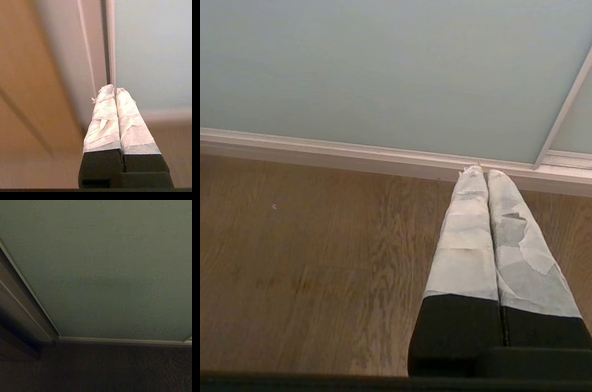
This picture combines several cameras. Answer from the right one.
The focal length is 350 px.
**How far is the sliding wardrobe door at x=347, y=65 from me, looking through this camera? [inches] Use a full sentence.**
The sliding wardrobe door at x=347, y=65 has a depth from the camera of 21.7 in.

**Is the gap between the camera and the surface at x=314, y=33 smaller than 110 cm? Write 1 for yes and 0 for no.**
1

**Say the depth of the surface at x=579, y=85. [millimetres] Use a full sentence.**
The range from the camera to the surface at x=579, y=85 is 477 mm.

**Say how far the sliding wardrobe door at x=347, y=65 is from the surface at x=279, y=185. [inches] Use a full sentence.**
The sliding wardrobe door at x=347, y=65 and the surface at x=279, y=185 sit about 14.5 in from each other.

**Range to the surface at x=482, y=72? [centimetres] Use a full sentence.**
Looking through the camera, the surface at x=482, y=72 is about 50.4 cm away.

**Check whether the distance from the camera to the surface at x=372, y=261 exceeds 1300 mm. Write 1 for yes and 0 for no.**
0

